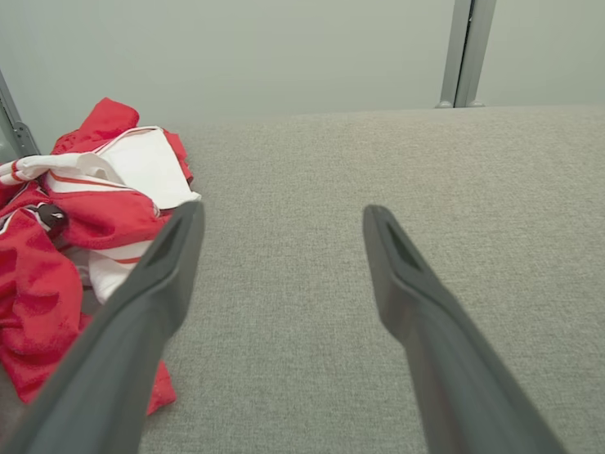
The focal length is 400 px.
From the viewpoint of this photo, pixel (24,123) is 0.867 meters away.
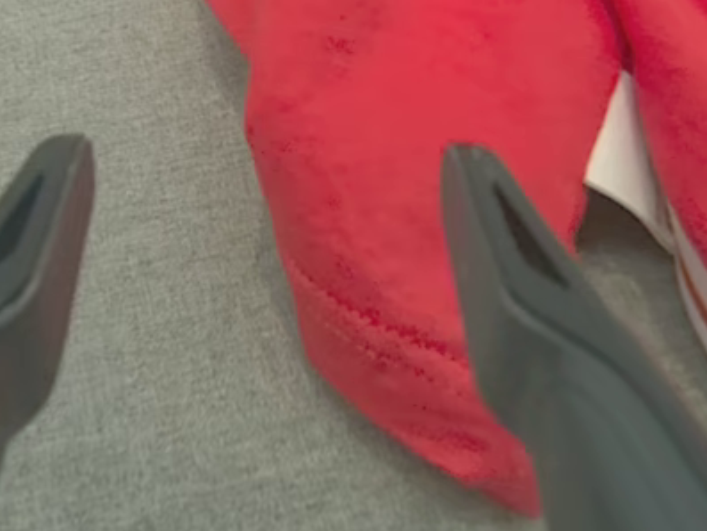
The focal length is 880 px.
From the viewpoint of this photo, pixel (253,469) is 0.160 meters away.
